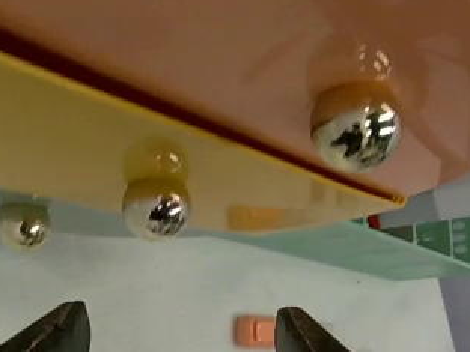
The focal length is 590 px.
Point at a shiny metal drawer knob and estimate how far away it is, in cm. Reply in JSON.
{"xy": [157, 200], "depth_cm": 19.1}
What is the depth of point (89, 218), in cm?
27.1
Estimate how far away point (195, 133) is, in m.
0.162
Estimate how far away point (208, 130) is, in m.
0.168
